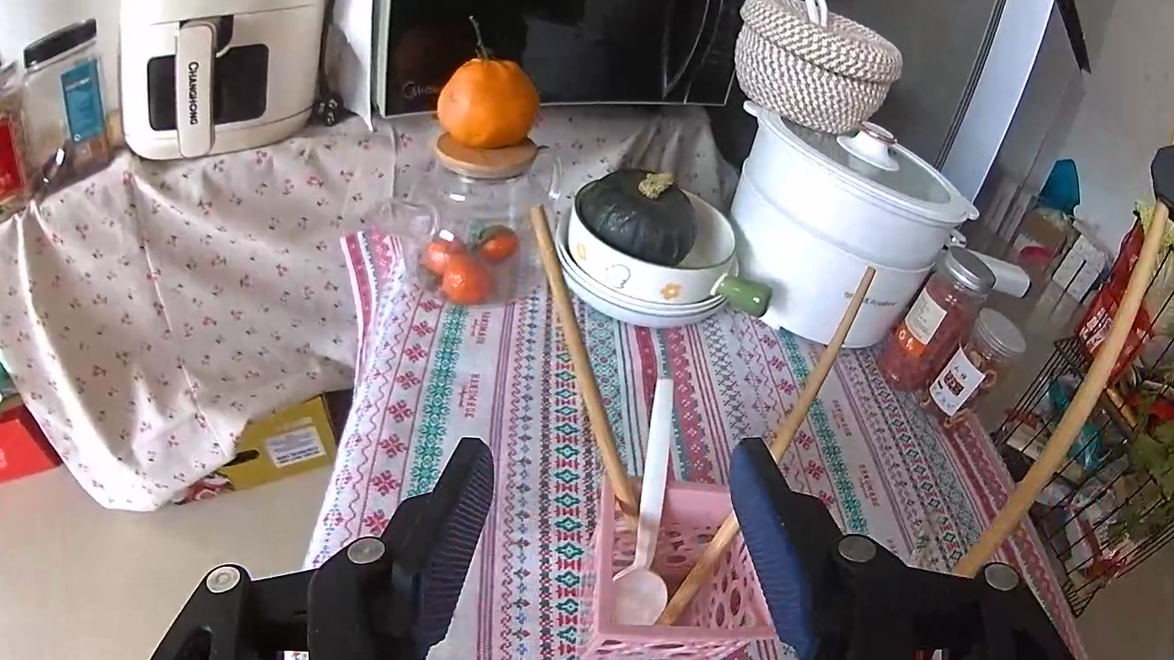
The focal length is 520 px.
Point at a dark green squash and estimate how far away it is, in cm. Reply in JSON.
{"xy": [631, 210], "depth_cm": 42.1}
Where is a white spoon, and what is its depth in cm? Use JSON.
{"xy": [637, 589], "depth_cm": 22.9}
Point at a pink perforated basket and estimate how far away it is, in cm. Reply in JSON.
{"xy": [730, 616], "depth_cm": 21.8}
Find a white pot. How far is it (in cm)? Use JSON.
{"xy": [823, 206], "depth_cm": 40.9}
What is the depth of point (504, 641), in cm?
23.9
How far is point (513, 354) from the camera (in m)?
0.404
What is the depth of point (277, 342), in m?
0.525
